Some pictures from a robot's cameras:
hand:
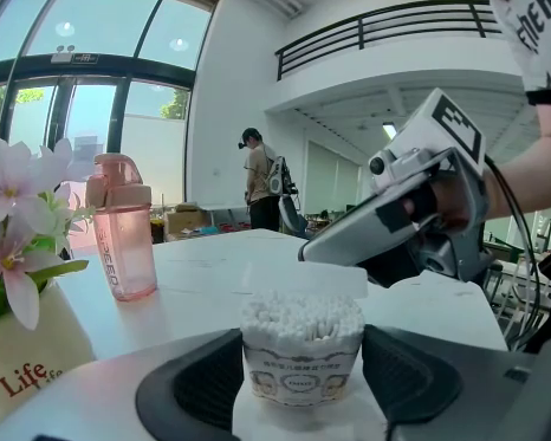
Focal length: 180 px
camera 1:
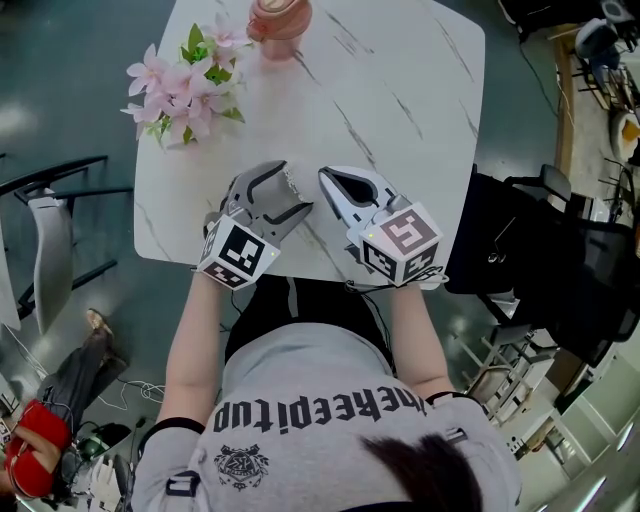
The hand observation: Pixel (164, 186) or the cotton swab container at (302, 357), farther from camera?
pixel (164, 186)

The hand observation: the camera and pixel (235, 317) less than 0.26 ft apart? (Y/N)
N.

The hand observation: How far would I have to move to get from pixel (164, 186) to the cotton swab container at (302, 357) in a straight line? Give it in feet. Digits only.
9.1

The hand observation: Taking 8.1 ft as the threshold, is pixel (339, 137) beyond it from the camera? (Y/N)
Y.

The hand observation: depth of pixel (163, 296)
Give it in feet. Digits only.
0.7

